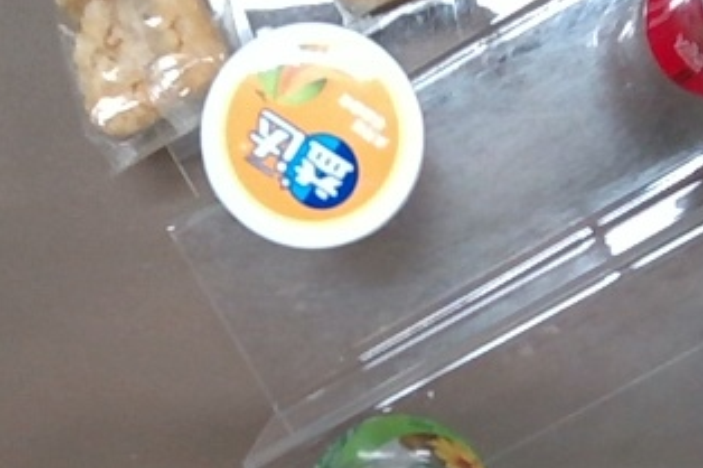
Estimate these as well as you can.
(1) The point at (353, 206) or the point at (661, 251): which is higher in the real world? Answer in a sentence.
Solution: It's the point at (353, 206).
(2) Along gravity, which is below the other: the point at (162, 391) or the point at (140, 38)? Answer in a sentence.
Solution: It's the point at (162, 391).
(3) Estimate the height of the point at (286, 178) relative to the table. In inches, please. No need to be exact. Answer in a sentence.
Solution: It's 7 inches up.
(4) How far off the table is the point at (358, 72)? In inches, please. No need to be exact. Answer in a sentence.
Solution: Its height is 7 inches.
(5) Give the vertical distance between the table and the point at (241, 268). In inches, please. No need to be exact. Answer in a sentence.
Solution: Its height is 0 inches.
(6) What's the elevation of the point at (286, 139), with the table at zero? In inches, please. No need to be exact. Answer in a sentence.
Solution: It's 7 inches up.
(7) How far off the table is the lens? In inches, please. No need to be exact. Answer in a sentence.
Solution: The camera is at 15 inches.
